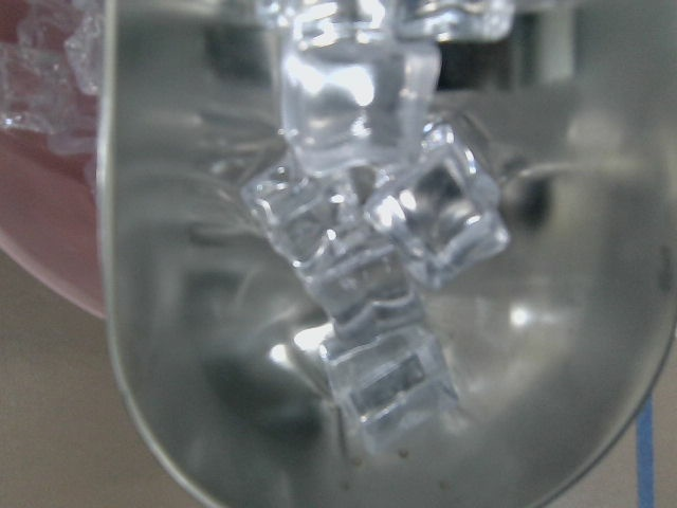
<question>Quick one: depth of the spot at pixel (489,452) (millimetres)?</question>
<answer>That's 82 millimetres.</answer>
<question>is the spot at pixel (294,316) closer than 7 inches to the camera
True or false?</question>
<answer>true</answer>
